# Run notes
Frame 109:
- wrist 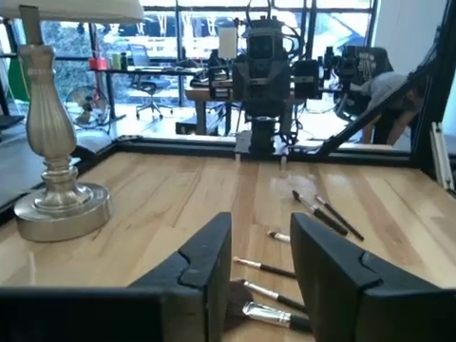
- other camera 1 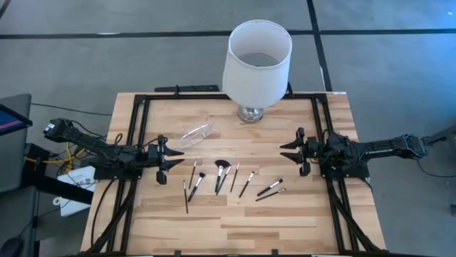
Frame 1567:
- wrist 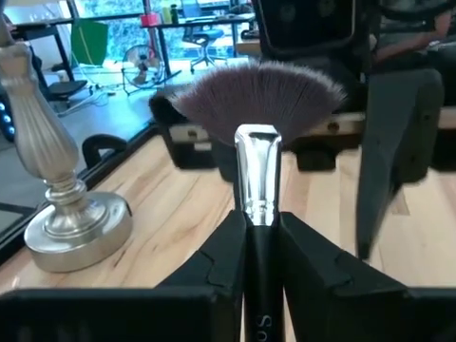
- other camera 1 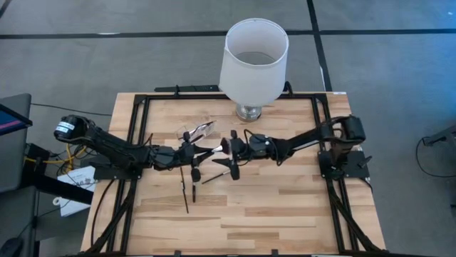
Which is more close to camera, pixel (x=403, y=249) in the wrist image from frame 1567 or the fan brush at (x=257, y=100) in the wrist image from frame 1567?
The fan brush at (x=257, y=100) in the wrist image from frame 1567
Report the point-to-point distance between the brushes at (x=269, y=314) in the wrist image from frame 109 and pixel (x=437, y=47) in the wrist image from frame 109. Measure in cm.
About 62.1 centimeters
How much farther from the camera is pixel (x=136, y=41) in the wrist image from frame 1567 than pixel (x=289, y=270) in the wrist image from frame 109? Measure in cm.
404.2 centimeters
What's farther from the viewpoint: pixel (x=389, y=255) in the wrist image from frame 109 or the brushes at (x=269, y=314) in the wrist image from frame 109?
Pixel (x=389, y=255) in the wrist image from frame 109
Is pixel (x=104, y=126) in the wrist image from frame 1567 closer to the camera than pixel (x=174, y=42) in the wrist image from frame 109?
Yes
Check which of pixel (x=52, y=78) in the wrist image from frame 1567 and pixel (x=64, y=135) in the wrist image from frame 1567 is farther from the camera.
Pixel (x=52, y=78) in the wrist image from frame 1567
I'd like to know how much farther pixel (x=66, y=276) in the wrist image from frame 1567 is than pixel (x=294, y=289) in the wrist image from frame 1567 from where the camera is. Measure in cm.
About 27.8 centimeters
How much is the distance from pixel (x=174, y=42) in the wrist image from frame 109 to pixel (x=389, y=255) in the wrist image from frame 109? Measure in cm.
About 437.6 centimeters
